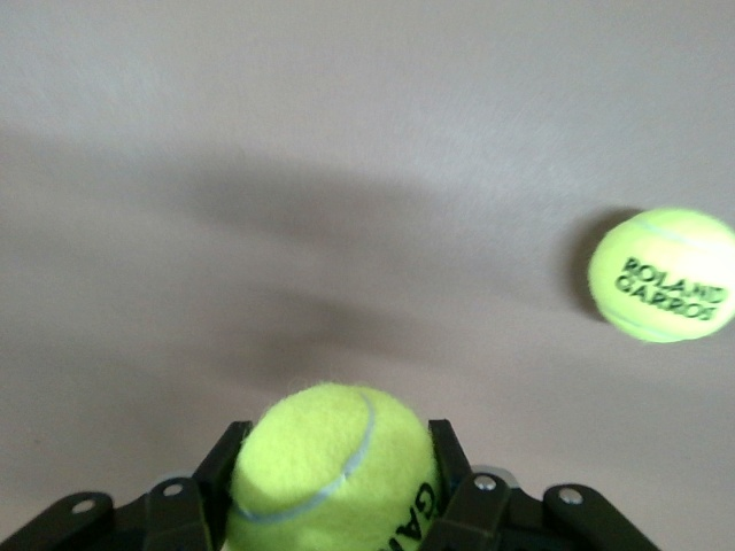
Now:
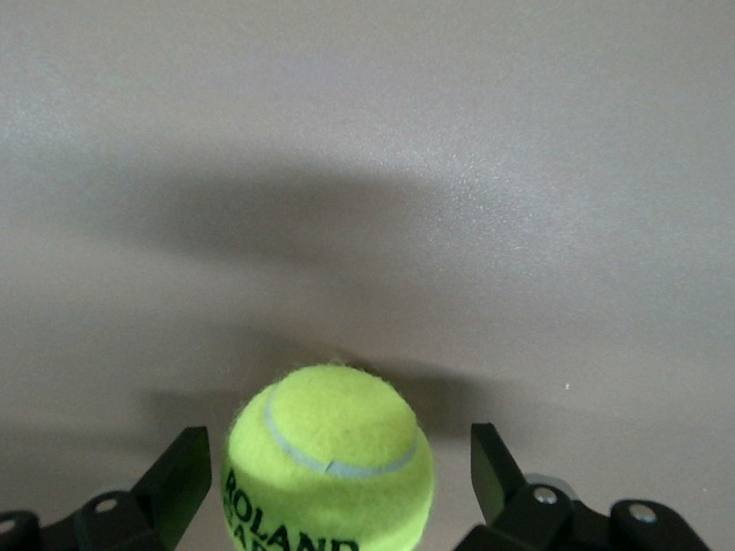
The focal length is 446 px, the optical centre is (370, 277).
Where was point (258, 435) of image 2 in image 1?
[650, 235]
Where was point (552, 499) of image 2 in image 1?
on the gripper
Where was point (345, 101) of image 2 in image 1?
[675, 36]
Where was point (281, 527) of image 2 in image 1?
[680, 279]
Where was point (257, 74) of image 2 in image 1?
[617, 18]
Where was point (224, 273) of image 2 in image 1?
[574, 155]
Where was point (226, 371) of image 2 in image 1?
[566, 223]
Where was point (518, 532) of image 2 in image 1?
on the gripper
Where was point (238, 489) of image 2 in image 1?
[640, 265]
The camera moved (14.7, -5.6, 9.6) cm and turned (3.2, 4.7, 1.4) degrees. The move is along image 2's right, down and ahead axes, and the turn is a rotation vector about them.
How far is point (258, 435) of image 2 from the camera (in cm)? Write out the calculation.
Same point in image 1: (650, 235)
Lens distortion: small
Without the rotation = (650, 235) rotated by (-3.2, -4.7, -1.4) degrees = (600, 255)
Shift in x = 600 - 258 = 342 px
Pixels from centre = 600 - 370 = 230 px
Depth = (focal length × move right - pixels from centre × move ahead) / shift = (446 × 14.7 - 230 × 9.6) / 342 = (6556.2 - 2208) / 342 = 4348.2 / 342 = 12.7 cm
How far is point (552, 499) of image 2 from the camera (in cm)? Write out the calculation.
Same point in image 1: it moves with the camera, so can't triangulate
Depth by eye ≈ 10.3 cm
